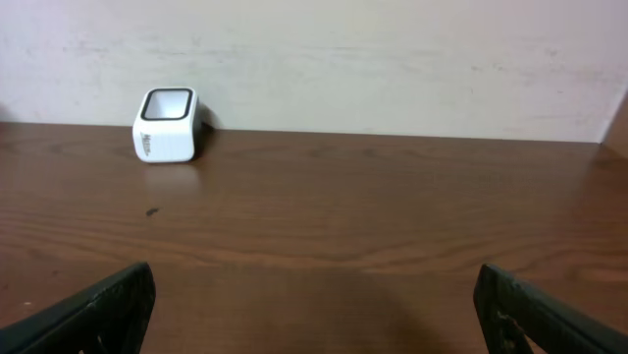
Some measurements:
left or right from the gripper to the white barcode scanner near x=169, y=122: Left
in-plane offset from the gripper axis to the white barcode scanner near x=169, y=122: 8.5 inches to the left / 2.1 inches down
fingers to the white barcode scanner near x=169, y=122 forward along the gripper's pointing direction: 15.4 inches
